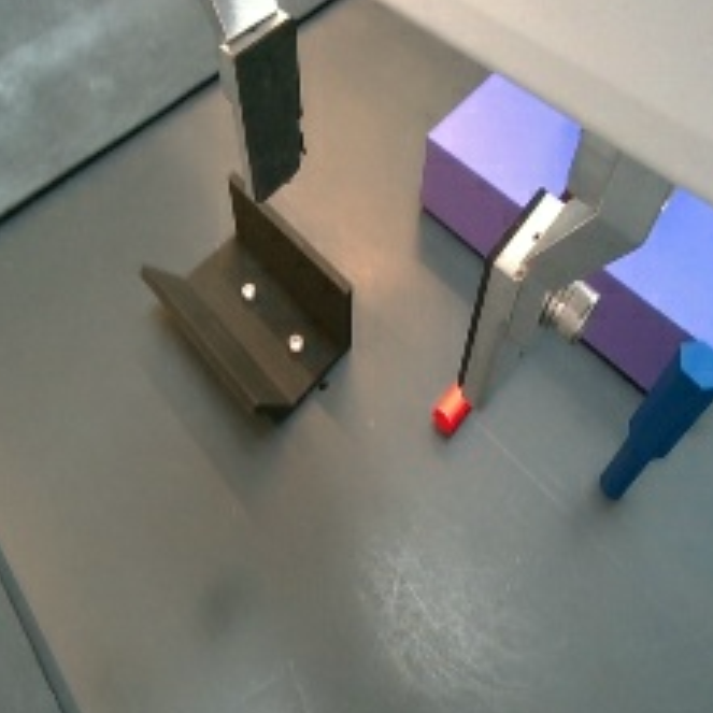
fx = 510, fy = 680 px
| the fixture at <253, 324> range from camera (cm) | 36.0 |
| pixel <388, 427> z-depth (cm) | 33.3 |
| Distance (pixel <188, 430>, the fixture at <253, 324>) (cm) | 7.3 |
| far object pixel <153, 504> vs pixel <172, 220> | pixel <172, 220> |
